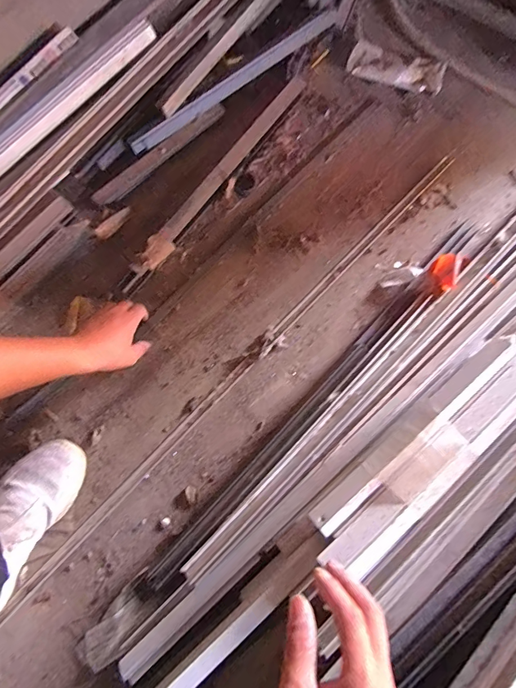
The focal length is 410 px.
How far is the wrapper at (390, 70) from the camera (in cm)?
80.5
